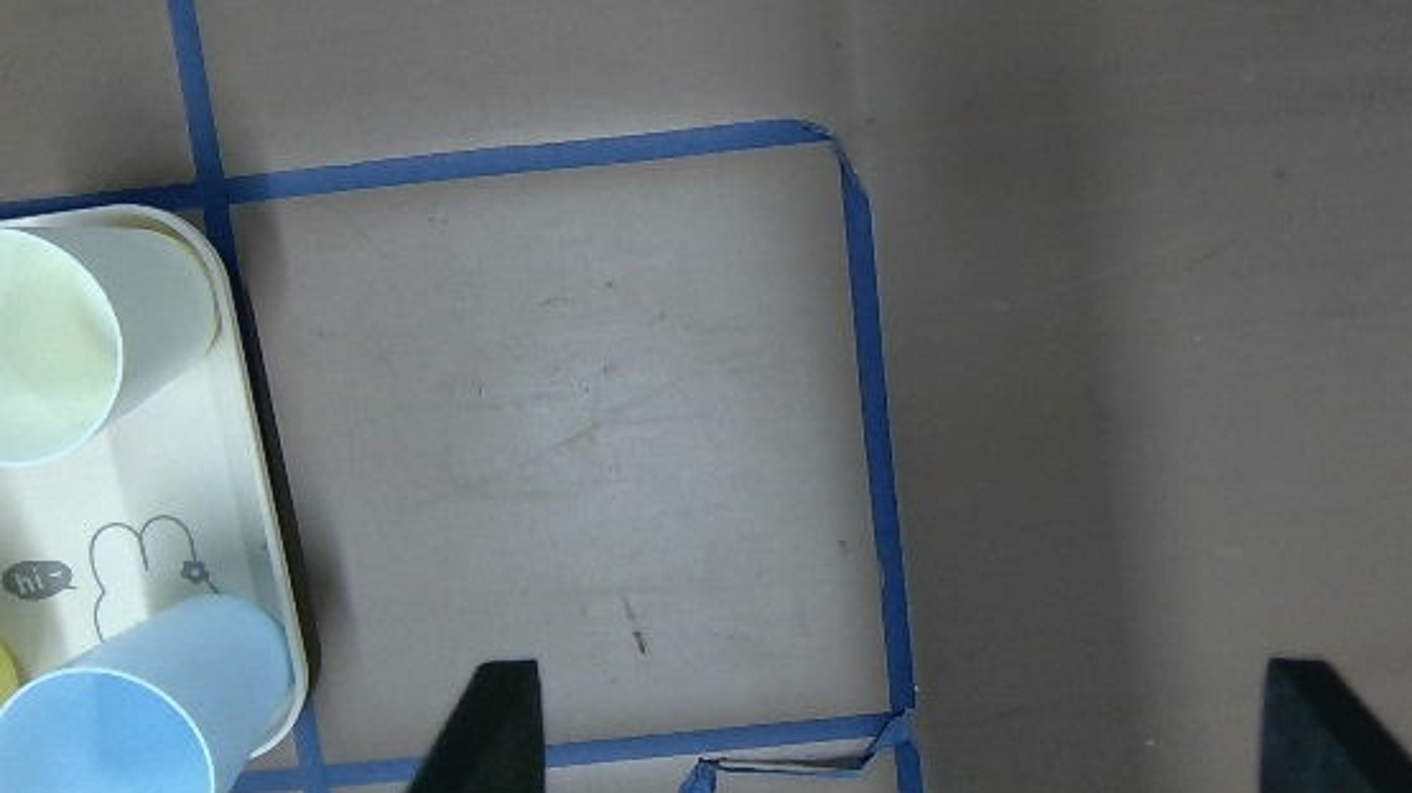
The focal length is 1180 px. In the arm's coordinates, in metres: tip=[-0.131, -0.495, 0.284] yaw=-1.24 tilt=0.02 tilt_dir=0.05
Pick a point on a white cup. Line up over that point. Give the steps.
White cup: at (105, 307)
Spot straight below the gripper: (856, 336)
Gap right in the image ≈ -0.239 m
Gap up in the image ≈ 0.026 m
Image right, in the arm's axes = (cos(yaw), sin(yaw)) = (cos(-1.24), sin(-1.24)) = (0.325, -0.946)
Image up, in the arm's axes = (-sin(yaw), cos(yaw)) = (0.946, 0.325)
Move = gap right × image right + gap up × image up = -0.239 × (0.325, -0.946) + 0.026 × (0.946, 0.325) = (-0.053, 0.235) m
Goal = tip + move = (-0.131, -0.495) + (-0.053, 0.235) = (-0.184, -0.260) m
Length of the move = √((-0.053)² + 0.235²) = 0.241 m
Lined up already (within 0.02 m)? 0.241 ≥ 0.02, so no
